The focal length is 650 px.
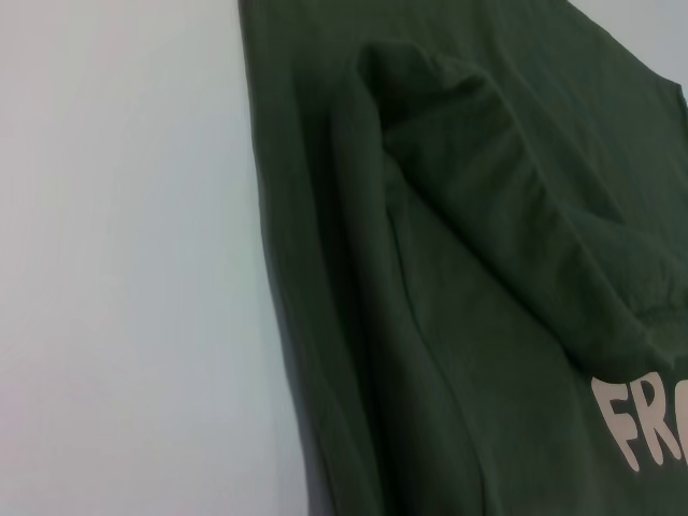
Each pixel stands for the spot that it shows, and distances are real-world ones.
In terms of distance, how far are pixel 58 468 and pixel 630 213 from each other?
0.387m

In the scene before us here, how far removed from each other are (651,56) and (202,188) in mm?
588

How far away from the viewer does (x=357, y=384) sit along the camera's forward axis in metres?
0.214

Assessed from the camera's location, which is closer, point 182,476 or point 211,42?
point 182,476

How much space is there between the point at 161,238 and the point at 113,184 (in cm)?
2.0

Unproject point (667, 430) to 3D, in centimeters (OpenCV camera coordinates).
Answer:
(17.4, 8.9, 34.9)

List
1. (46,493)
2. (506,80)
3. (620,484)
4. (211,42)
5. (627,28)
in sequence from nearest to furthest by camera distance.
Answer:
(46,493) < (211,42) < (620,484) < (506,80) < (627,28)

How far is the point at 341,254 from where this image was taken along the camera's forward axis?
0.230 meters

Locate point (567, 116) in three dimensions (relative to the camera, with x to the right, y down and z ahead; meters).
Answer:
(0.148, -0.094, 0.425)

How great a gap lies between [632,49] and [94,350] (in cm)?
59.6

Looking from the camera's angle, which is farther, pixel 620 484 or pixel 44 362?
pixel 620 484

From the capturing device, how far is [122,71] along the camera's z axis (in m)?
0.208

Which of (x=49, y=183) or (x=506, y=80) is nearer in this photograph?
(x=49, y=183)

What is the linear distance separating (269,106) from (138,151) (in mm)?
56

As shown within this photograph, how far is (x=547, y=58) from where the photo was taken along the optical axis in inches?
17.54

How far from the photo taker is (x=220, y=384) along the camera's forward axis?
18.6 cm

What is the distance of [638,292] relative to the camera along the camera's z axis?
383 mm

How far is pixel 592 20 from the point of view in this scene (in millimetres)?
555

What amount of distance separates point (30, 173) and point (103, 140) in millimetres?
26

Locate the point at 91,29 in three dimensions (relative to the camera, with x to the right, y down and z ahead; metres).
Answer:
(-0.076, -0.073, 0.207)

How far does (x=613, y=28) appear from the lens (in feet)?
1.954

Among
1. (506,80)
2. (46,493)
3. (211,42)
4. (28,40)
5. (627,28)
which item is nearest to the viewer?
(46,493)

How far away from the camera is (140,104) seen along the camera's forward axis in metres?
0.207
